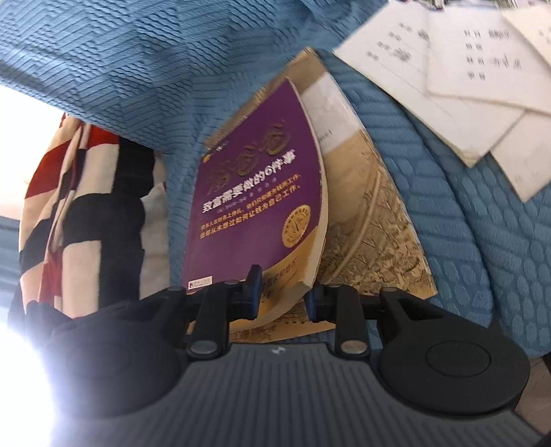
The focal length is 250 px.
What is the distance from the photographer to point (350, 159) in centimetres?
17.6

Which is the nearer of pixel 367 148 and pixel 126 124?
pixel 367 148

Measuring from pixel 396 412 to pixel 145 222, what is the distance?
389 mm

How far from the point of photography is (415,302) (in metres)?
0.075

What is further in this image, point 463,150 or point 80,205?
point 80,205

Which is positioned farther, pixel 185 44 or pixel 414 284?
pixel 185 44

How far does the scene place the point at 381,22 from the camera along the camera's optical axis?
173 millimetres

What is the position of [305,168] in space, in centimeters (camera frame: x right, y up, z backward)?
(1.6, 2.6, -15.2)

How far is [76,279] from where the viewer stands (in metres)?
0.258

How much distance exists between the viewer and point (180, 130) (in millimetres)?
364

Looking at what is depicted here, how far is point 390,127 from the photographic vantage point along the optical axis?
0.164 m

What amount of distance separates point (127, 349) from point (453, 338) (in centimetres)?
8.4

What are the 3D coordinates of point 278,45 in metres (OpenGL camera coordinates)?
(-0.001, 0.208, -0.270)

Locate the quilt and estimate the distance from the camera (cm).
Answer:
(482, 223), 11.5 cm

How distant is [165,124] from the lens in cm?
36.0

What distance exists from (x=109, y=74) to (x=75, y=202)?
20.2 cm

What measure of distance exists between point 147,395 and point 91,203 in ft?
1.253

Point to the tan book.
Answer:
[375, 240]

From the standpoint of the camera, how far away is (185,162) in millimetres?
353
